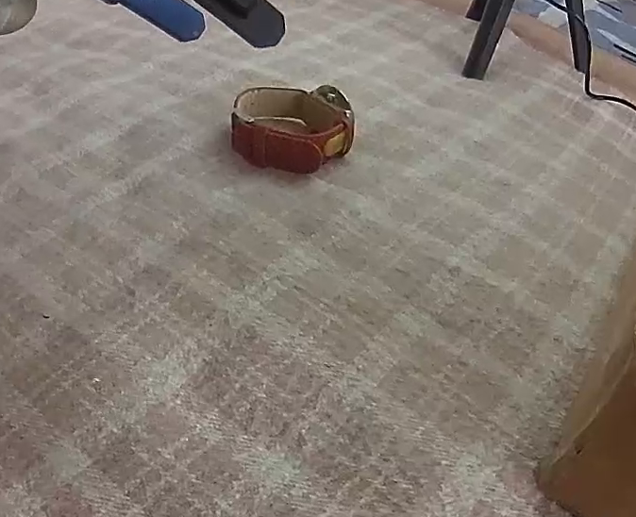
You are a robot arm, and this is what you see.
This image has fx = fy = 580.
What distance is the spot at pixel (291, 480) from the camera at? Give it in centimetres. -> 15.9 centimeters
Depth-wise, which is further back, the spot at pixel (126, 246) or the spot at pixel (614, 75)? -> the spot at pixel (614, 75)
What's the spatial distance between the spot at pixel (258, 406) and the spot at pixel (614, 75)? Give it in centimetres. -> 46.4 centimeters
